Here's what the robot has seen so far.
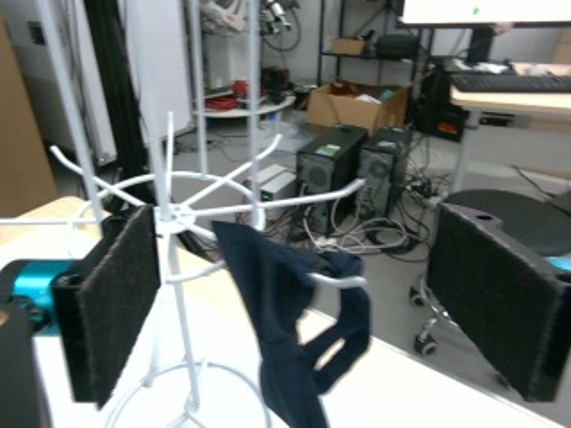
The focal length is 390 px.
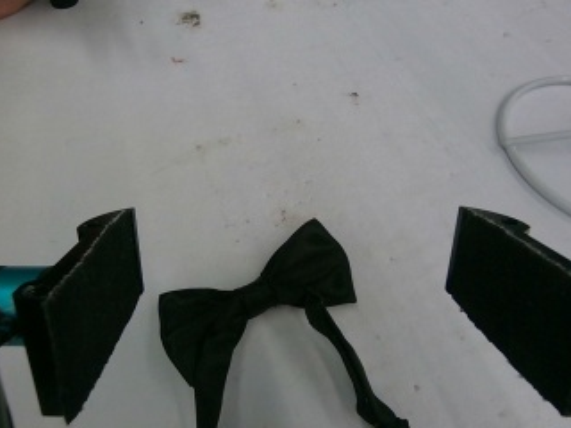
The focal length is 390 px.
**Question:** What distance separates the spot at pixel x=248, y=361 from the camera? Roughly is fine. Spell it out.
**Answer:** Eighteen centimetres

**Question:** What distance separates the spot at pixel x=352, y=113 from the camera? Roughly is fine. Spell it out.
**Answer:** Twenty-seven centimetres

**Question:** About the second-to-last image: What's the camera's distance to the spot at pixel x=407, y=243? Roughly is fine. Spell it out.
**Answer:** One hundred sixty-two centimetres

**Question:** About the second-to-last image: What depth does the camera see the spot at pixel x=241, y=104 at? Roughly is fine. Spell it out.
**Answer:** Two hundred seventy-eight centimetres

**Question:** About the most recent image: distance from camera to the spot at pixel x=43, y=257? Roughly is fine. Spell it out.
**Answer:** Twenty centimetres

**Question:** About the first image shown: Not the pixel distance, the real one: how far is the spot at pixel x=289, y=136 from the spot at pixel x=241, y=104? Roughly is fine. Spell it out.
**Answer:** Forty-seven centimetres

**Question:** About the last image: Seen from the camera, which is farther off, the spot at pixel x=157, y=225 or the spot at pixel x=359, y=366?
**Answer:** The spot at pixel x=157, y=225

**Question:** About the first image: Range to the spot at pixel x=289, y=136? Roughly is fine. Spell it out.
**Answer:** Two hundred sixty-one centimetres

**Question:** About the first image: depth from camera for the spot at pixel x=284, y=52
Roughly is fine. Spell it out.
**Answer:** Three hundred nineteen centimetres

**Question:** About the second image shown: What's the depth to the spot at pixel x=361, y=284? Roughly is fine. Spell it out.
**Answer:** Twenty-one centimetres

